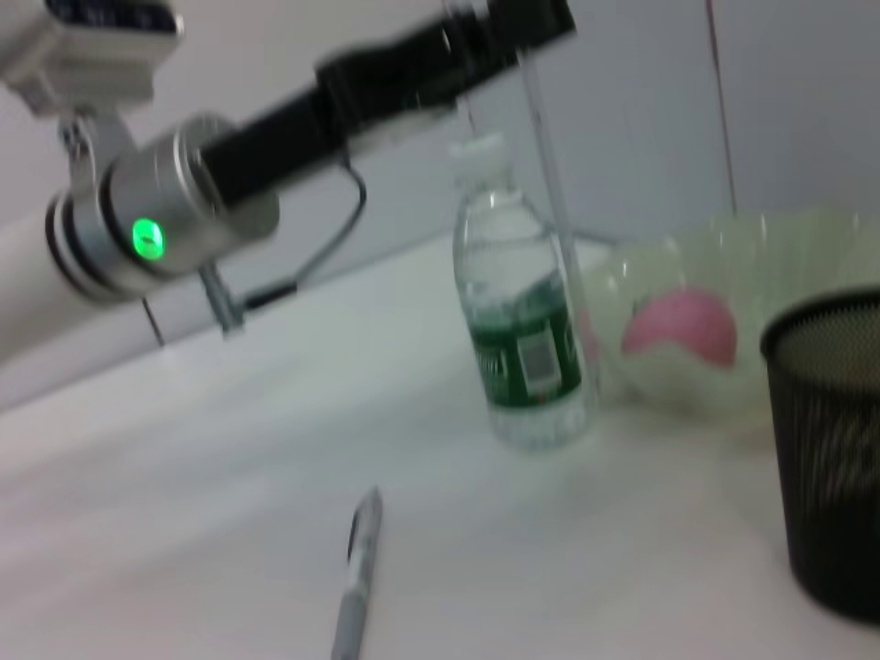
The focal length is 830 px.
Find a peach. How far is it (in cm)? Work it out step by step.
Position in the image: (679, 327)
Opposite edges: (633, 316), (736, 331)
Span in the image = sqrt((736 - 633)^2 + (331 - 316)^2) = 104 px
Real span: about 5.9 cm
Distance = focal length * real span / span in the image = 830 * 5.9 / 104 = 47.1 cm
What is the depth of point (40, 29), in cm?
38.7
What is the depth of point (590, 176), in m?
0.790
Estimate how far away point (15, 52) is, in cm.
39.8
